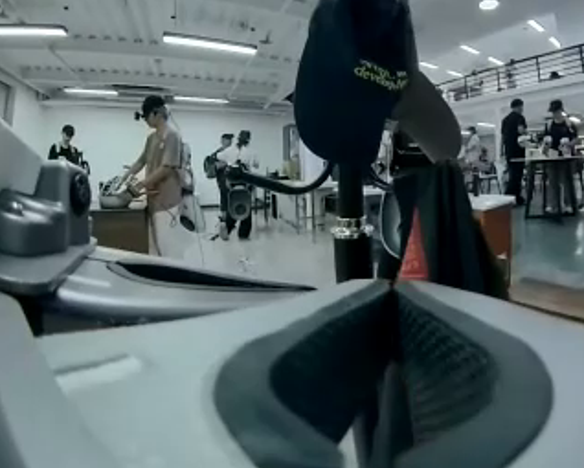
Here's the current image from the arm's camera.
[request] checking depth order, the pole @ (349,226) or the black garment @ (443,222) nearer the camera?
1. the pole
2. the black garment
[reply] 2
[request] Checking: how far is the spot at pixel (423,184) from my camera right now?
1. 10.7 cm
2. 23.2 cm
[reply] 2
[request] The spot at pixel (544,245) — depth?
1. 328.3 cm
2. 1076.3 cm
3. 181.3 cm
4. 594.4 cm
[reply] 3
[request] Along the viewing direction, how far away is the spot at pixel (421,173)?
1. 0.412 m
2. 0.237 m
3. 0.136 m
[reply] 2
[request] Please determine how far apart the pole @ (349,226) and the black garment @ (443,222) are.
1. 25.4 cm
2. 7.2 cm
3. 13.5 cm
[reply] 3
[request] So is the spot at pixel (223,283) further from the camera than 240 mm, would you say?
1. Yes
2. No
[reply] 2
